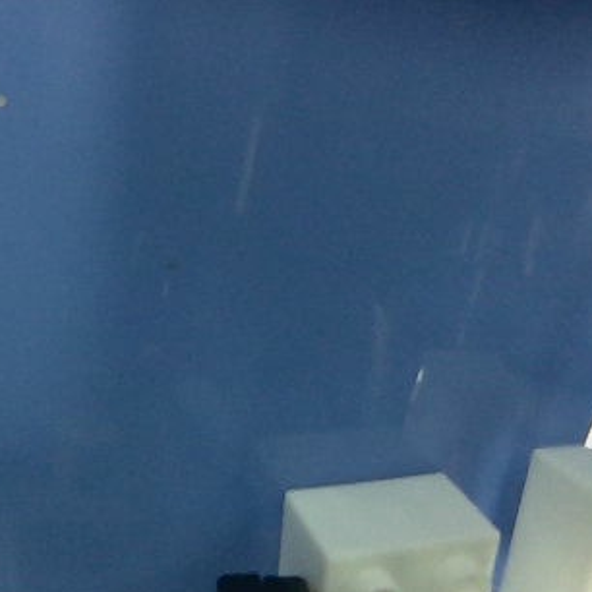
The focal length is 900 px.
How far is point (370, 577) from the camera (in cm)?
14.7
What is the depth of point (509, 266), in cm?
15.7
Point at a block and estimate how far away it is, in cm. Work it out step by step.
Location: (393, 558)
Endpoints: (278, 566), (490, 586)
Apparent size = √((490 - 278)² + (586 - 566)²) = 213 px
True size ≈ 3.7 cm
Distance from the camera = focal length × true size / apparent size = 900 × 3.7 / 213 = 15.6 cm
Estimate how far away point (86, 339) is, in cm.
14.1
